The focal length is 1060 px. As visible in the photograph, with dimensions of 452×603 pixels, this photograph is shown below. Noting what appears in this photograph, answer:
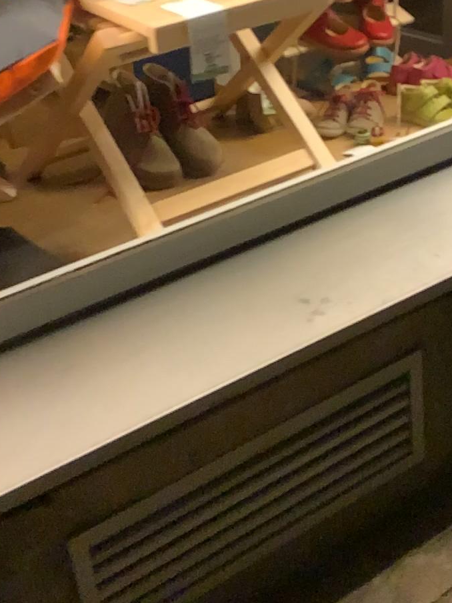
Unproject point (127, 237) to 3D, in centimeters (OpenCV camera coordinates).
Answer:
(-16, -11, 176)

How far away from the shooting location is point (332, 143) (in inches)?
82.3

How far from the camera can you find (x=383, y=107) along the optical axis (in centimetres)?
221

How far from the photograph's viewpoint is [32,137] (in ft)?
6.77

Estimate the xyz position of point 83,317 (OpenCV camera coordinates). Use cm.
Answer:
(-22, 2, 165)

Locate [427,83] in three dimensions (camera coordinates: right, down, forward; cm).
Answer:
(44, -48, 228)

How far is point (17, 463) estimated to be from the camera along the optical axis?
1.38m

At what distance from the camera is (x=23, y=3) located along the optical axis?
1630 millimetres

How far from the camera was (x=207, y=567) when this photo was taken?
1.63 meters

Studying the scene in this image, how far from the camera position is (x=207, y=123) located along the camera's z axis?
225 cm

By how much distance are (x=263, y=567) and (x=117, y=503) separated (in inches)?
13.2

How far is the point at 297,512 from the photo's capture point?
1707mm

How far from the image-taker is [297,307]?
161 cm
